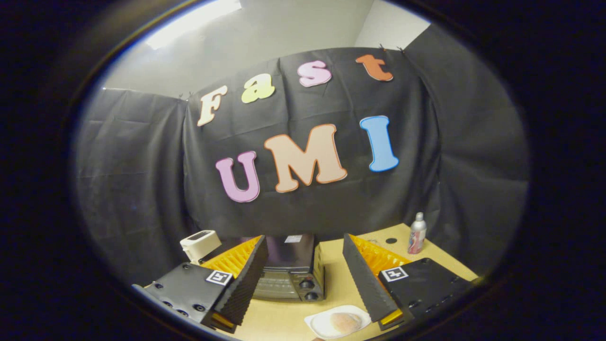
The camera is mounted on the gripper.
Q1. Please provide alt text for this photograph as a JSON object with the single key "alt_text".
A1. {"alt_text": "Fisheye view of two gripper fingers over a table with a dark oven, a white dish and a bottle, before a black curtain bearing colorful letters that read Fast UMI."}

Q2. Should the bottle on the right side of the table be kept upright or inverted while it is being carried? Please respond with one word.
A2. Upright

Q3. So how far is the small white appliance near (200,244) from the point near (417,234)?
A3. The distance is about 89.8 cm.

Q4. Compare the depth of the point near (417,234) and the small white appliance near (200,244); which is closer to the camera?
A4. The closer one is the point near (417,234).

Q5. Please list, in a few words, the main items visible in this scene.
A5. Oven, bottle, white dish, white appliance, colorful letters, black curtain, gripper

